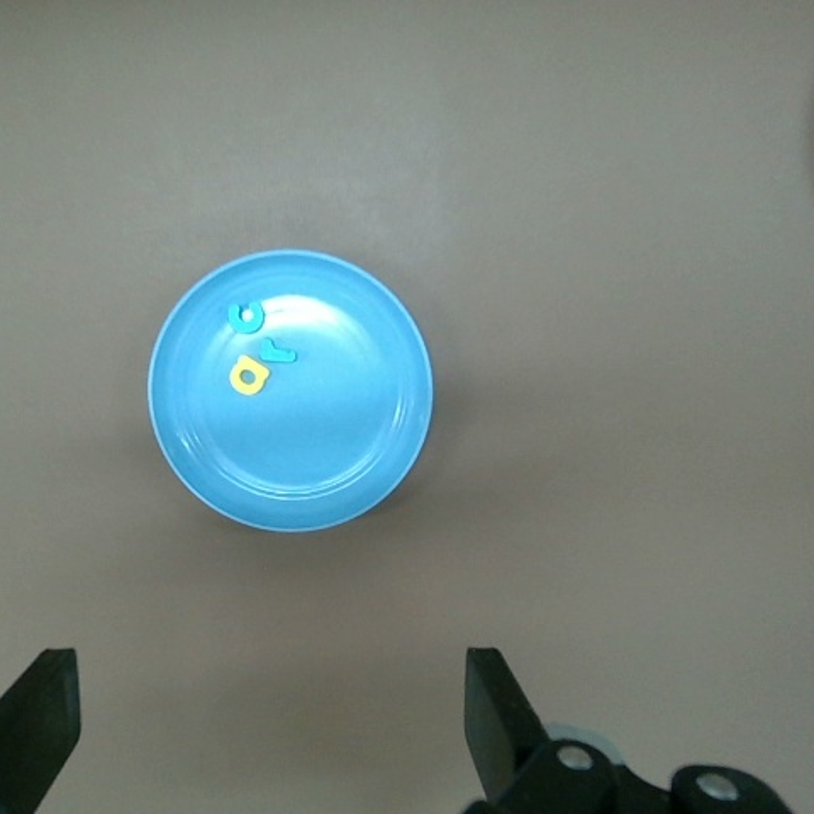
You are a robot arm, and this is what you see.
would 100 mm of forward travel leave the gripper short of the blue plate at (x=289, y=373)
Yes
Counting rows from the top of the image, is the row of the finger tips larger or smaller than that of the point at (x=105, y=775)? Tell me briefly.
The row number is smaller for the finger tips.
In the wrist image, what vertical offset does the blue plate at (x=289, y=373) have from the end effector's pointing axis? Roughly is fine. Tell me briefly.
Move 64 mm up.
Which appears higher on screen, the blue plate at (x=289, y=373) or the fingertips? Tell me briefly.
In the shot, the blue plate at (x=289, y=373) appears higher than the fingertips.
